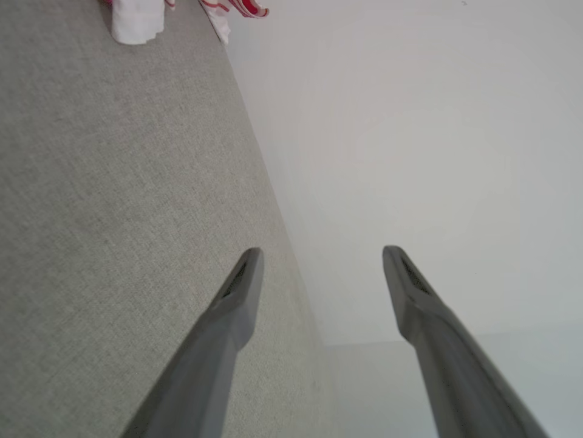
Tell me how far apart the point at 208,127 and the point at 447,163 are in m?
0.46

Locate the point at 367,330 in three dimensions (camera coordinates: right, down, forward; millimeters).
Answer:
(211, 311, 825)

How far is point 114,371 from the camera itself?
0.16 m

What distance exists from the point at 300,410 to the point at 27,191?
1.213 ft

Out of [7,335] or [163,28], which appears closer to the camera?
[7,335]

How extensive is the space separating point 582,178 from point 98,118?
2.443ft

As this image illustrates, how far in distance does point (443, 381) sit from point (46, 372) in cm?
15.9

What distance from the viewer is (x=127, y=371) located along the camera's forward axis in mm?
170

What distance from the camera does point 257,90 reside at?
536 mm

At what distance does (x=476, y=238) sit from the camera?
61.8cm

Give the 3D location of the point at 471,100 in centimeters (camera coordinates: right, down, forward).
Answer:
(31.0, -20.5, 47.9)

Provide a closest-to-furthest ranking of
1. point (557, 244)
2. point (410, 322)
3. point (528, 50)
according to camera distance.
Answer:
point (410, 322) → point (528, 50) → point (557, 244)

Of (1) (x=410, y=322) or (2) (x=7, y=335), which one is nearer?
(1) (x=410, y=322)

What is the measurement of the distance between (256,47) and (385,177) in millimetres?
330

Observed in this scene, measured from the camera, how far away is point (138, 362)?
176mm

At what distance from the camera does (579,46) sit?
40.3 centimetres

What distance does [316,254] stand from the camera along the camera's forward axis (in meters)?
0.71

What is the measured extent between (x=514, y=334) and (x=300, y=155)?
72.7 centimetres

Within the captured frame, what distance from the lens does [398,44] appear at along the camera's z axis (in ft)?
1.49

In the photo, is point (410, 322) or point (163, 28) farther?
point (163, 28)

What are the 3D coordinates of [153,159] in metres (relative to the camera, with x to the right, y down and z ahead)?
(-0.092, -0.040, 0.207)

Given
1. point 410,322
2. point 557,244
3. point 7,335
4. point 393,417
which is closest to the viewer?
point 410,322

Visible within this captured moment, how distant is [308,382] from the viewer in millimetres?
422
